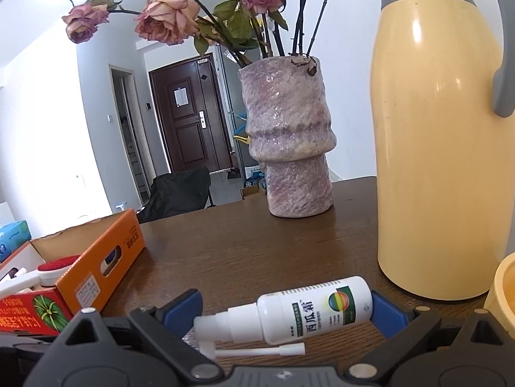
### Sorting items by how far they are from the camera, closest first, does the vase come after the jug?
1) no
2) yes
2)

### Always grabbing the leftmost remaining item in view, which of the vase or the jug gets picked second?
1) the vase
2) the jug
2)

### A speaker who always confuses left and right asks for 'the left one' of the jug and the vase in this picture. Which do they actually want, the vase or the jug?
1) the jug
2) the vase
1)

### If your eyes travel up the frame, which of the jug or the small white spray bottle at pixel [313, 315] is the final one they meet?
1) the jug
2) the small white spray bottle
1)

### If the rule is 'grab the small white spray bottle at pixel [313, 315] unless it is farther from the camera than the vase', should the small white spray bottle at pixel [313, 315] be grabbed?
1) no
2) yes
2)

